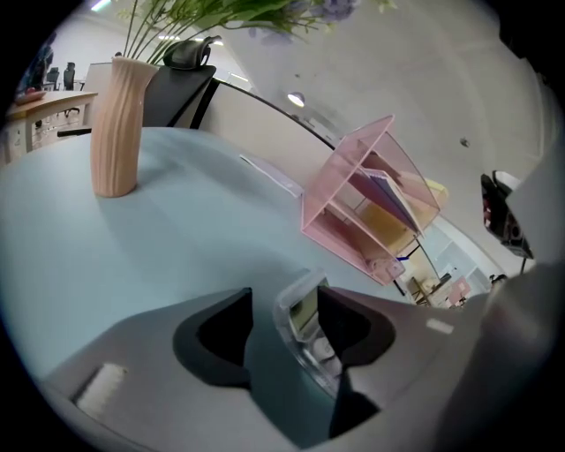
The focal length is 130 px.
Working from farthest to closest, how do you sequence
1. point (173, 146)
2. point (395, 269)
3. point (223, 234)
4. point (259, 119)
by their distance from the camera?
point (259, 119)
point (395, 269)
point (173, 146)
point (223, 234)

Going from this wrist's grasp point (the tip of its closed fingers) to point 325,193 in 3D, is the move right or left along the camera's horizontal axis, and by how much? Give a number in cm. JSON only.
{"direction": "right", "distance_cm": 7.8}

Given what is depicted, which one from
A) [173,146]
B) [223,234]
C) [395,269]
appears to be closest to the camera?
[223,234]

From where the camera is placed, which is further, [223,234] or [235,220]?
[235,220]

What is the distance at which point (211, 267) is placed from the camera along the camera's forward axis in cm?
10.9

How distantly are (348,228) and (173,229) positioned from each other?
22.39 inches

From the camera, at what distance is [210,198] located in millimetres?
178

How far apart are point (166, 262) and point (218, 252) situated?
0.050 m

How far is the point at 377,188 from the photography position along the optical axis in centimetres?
21.8

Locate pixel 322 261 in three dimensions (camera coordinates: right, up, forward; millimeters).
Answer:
(68, -67, 230)

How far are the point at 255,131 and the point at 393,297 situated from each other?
0.815m

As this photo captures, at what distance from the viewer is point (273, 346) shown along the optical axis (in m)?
0.084

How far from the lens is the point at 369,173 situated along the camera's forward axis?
19.3 cm

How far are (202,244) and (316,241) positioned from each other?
0.216 meters

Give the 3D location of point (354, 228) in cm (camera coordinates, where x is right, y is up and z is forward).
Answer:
(28.1, -1.4, 50.0)

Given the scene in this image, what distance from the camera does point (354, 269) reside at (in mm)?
286

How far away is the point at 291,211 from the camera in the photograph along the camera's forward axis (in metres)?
0.321

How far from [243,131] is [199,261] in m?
0.626

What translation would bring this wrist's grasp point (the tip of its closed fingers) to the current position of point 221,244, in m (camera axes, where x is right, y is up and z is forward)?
(-0.077, 0.032, 0.025)

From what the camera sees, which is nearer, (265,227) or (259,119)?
(265,227)

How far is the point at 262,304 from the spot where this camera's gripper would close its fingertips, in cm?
3.5

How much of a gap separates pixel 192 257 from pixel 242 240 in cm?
6.3

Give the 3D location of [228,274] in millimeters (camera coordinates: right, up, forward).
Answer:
(-53, -46, 115)

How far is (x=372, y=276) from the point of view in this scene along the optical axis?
12.10 inches

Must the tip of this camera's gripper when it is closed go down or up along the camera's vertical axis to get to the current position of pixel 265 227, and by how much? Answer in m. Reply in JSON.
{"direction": "up", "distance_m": 0.049}

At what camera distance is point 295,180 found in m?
0.634

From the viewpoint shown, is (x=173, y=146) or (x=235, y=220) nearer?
(x=235, y=220)
